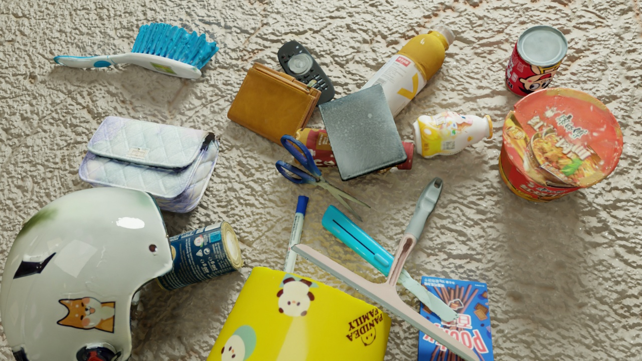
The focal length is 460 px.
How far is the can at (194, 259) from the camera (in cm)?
66.6
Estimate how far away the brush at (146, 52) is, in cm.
82.5
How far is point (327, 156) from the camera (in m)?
0.66
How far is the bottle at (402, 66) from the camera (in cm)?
70.7
